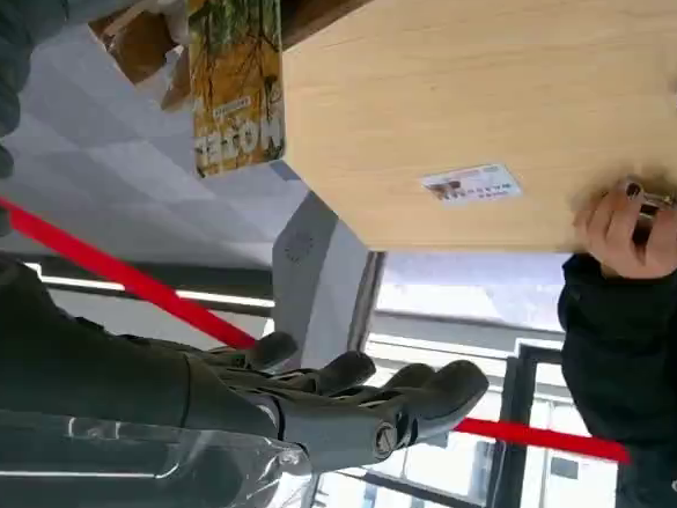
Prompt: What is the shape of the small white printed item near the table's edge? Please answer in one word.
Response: Rectangular

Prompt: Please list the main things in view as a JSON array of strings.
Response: ["black robotic hand", "wooden table", "white printed card", "yellow printed item", "human hand", "red strip", "window", "grey floor"]

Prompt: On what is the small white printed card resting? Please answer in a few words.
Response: On the light wooden table

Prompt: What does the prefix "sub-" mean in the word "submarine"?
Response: In the word "submarine", the prefix "sub-" means "under" or "below".

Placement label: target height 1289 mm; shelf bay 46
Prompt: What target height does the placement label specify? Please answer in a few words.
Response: 1289 mm

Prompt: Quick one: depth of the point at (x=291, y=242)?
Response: About 146 cm.

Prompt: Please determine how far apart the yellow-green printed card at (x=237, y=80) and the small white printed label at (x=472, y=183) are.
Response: That's roughly 33 cm.

